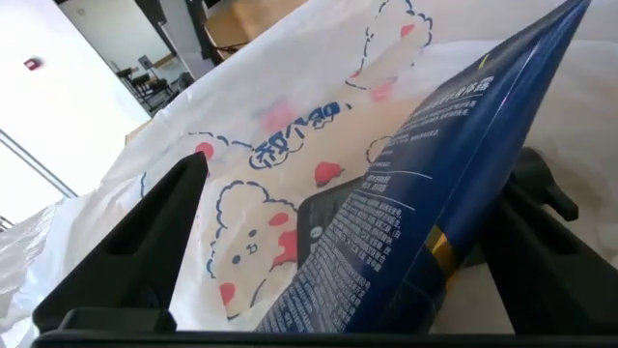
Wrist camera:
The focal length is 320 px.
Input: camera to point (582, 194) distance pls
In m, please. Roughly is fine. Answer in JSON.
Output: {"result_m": 0.15}
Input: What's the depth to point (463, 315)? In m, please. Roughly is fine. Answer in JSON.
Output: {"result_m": 0.14}
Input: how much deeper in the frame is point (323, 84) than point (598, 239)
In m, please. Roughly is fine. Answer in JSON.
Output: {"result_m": 0.05}
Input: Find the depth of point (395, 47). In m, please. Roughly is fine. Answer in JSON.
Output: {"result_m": 0.18}
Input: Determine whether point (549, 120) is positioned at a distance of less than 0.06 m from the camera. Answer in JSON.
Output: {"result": false}
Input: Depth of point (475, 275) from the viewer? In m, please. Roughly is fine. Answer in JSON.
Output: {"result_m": 0.15}
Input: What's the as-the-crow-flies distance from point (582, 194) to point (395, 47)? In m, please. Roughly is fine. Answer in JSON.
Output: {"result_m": 0.12}
